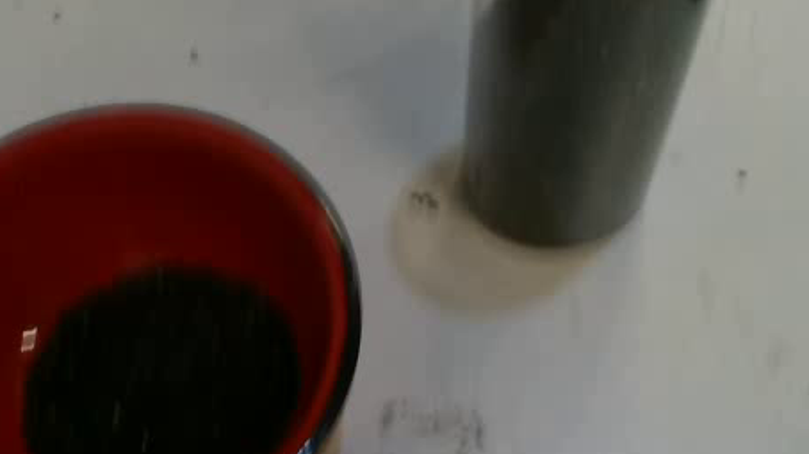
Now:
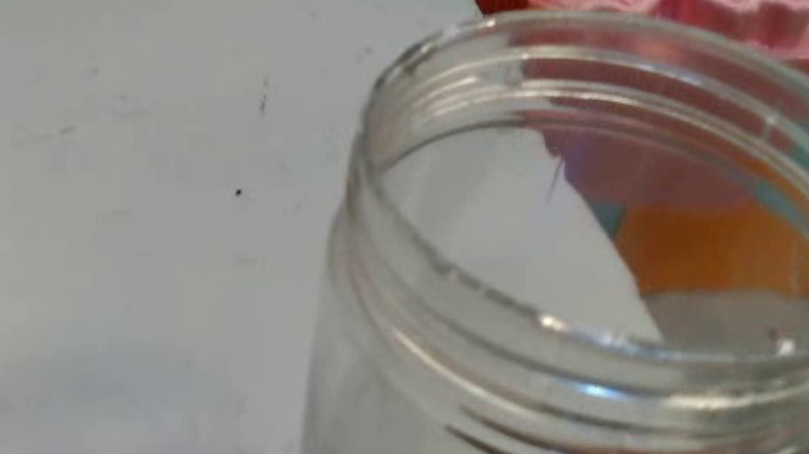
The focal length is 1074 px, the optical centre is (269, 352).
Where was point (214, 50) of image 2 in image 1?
out of view
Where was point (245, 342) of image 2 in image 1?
out of view
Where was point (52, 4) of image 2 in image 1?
out of view
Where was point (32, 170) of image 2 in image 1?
out of view
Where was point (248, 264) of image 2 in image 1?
out of view
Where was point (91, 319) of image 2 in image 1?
out of view
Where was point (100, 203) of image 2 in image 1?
out of view
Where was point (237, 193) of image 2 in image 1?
out of view
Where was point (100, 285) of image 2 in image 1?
out of view
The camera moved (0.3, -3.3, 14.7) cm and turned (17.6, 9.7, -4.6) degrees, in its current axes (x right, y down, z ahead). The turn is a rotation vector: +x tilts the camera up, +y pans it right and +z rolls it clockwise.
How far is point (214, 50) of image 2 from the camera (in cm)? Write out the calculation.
In image 1: out of view, so can't triangulate
Estimated depth ≈ 45.4 cm
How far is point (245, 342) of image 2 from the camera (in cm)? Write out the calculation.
In image 1: out of view, so can't triangulate
Estimated depth ≈ 34.3 cm
